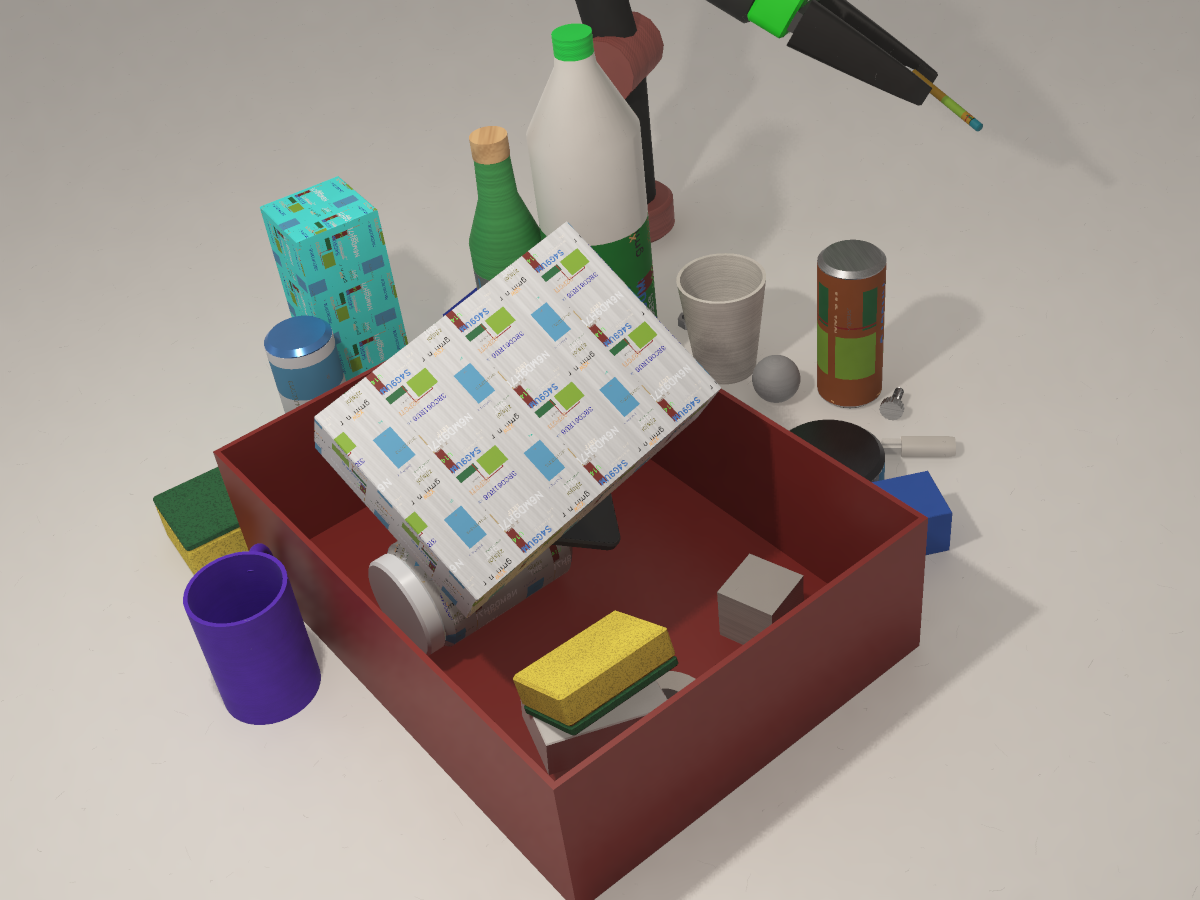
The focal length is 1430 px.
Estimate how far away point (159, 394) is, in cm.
128.5
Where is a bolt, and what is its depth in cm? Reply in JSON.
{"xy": [893, 405], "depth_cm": 114.6}
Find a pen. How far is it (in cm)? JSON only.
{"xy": [951, 103], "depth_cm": 117.7}
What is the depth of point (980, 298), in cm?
127.2
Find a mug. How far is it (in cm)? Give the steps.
Pixel: (256, 648)
Edge pixels: (222, 557), (286, 718)
Size in the image = sqrt((286 - 222)^2 + (718 - 557)^2) = 173 px
Actual size: about 11.8 cm
Depth = focal length * actual size / size in the image = 1430 * 11.8 / 173 = 97.5 cm
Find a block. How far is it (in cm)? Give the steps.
Pixel: (757, 598)
Edge pixels: (726, 636), (783, 568)
Size in the image = sqrt((783 - 726)^2 + (636 - 568)^2) = 89 px
Actual size: about 6.2 cm
Depth = focal length * actual size / size in the image = 1430 * 6.2 / 89 = 99.6 cm
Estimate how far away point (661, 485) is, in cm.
112.0
